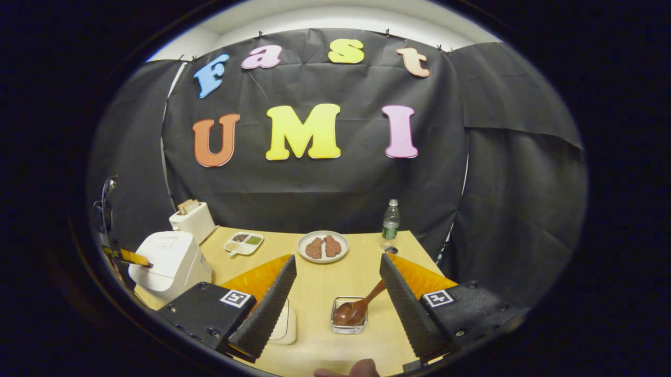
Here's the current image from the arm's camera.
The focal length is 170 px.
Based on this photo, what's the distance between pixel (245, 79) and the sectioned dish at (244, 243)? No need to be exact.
roughly 96cm
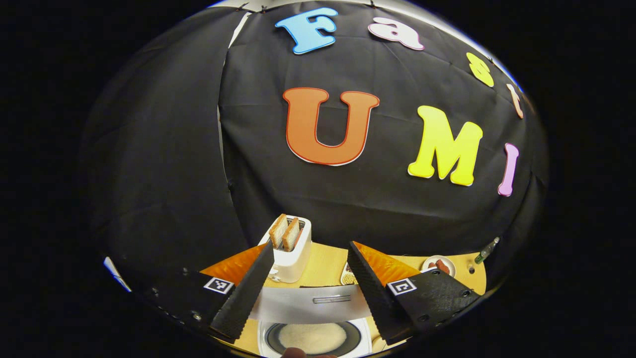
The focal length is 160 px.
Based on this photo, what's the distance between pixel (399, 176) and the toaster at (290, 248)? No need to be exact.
roughly 44cm
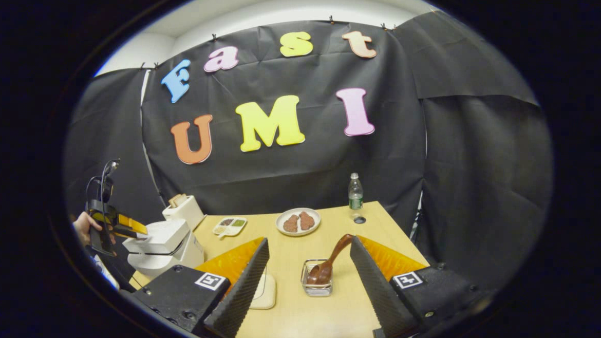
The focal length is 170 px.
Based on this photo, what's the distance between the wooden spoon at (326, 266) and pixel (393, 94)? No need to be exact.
roughly 104cm
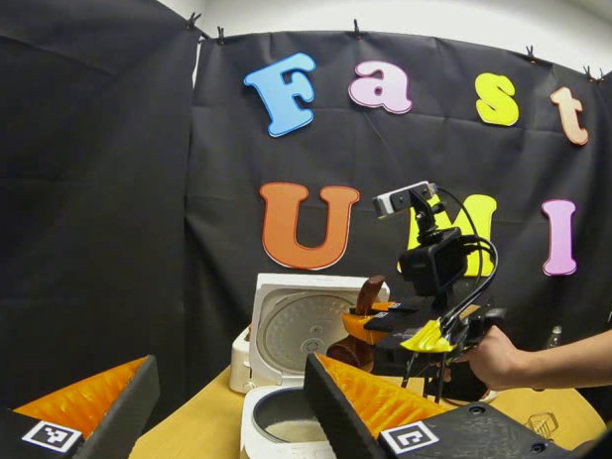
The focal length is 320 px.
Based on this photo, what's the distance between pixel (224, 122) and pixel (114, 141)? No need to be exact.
roughly 43cm
